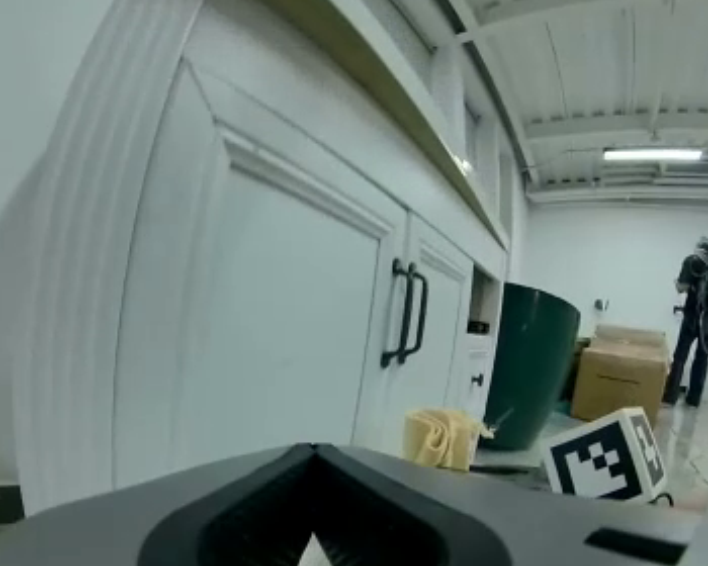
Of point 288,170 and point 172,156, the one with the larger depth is point 288,170.
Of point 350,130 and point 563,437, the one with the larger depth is point 350,130.
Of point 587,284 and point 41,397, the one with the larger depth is point 587,284.
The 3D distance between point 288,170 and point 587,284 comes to 532.1 cm.
